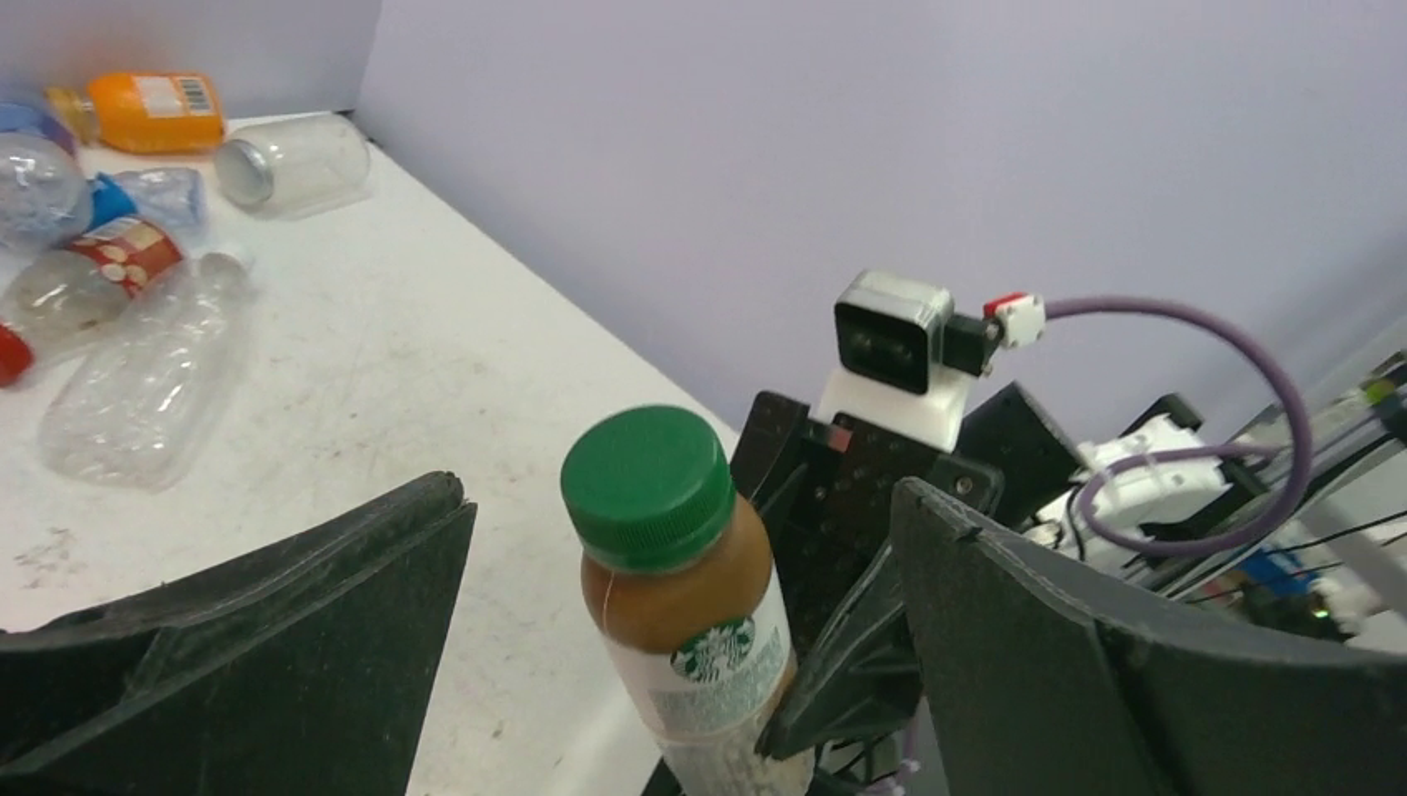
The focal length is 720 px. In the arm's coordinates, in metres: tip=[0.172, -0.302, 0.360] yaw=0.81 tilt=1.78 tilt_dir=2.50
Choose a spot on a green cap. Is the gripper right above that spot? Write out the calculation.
Green cap: pixel (647, 480)
Going straight down, the gripper lands at: (650, 520)
Gap right in the image: about -0.002 m
Gap up in the image: about 0.011 m
Image right, in the arm's axes = (cos(yaw), sin(yaw)) = (cos(0.81), sin(0.81)) = (0.689, 0.724)
Image up, in the arm's axes = (-sin(yaw), cos(yaw)) = (-0.724, 0.689)
Move = gap right * image right + gap up * image up = -0.002 * (0.689, 0.724) + 0.011 * (-0.724, 0.689) = (-0.009, 0.006) m
Goal = tip + move = (0.172, -0.302) + (-0.009, 0.006) = (0.163, -0.296) m
Length of the move = sqrt((-0.009)^2 + 0.006^2) = 0.011 m
Lined up (within 0.02 m)? 0.011 < 0.02, so yes
